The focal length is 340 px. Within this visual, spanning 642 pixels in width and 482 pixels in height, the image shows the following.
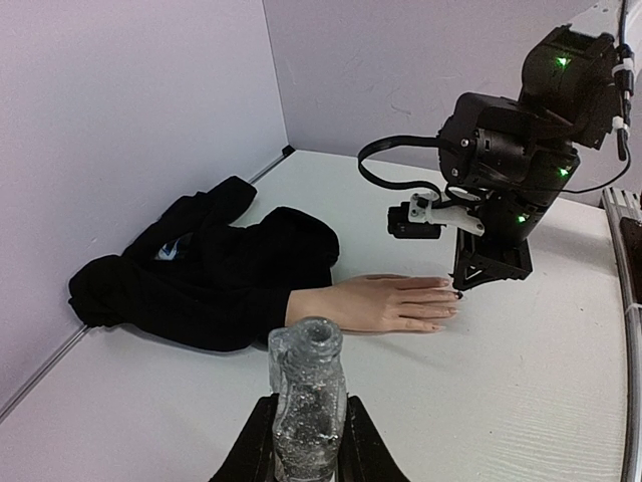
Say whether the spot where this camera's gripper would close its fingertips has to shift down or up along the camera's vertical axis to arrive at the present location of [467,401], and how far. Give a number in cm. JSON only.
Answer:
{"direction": "down", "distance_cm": 11.8}

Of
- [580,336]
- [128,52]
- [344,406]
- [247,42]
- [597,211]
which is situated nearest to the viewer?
[344,406]

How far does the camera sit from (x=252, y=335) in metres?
0.378

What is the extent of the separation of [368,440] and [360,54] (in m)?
0.704

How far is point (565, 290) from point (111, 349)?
63.5 cm

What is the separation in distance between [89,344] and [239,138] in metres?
0.505

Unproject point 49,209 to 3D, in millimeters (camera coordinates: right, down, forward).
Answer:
(-383, -36, 396)

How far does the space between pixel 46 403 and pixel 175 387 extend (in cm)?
21.9

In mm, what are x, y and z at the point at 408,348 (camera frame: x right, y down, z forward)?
(109, 129, 360)

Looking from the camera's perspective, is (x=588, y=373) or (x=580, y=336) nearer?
(x=588, y=373)

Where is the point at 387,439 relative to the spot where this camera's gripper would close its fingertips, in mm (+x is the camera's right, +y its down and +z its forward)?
(72, 145, 189)

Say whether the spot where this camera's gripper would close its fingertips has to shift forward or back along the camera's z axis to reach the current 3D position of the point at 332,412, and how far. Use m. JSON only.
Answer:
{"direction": "back", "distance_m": 0.019}

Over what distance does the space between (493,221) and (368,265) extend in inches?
8.61

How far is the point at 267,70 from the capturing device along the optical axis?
0.729 metres

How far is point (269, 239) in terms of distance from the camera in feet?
1.646

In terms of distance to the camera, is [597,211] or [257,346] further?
[597,211]

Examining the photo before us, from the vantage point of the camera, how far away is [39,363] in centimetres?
40.1

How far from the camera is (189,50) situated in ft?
1.762

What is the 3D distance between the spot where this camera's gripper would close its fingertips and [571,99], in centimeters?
26.1

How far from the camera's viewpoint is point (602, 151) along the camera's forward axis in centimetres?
45.5

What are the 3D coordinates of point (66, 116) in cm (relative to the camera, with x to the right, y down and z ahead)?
(-35.4, -16.9, 38.5)

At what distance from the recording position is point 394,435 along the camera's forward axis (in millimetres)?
285

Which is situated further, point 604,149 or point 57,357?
point 604,149

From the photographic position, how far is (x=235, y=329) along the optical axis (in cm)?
38.0

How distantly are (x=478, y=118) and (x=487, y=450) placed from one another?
11.47 inches

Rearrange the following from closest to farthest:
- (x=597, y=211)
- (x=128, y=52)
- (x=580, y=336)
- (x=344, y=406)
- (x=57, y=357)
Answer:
1. (x=344, y=406)
2. (x=580, y=336)
3. (x=57, y=357)
4. (x=128, y=52)
5. (x=597, y=211)

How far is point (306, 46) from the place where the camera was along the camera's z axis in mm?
675
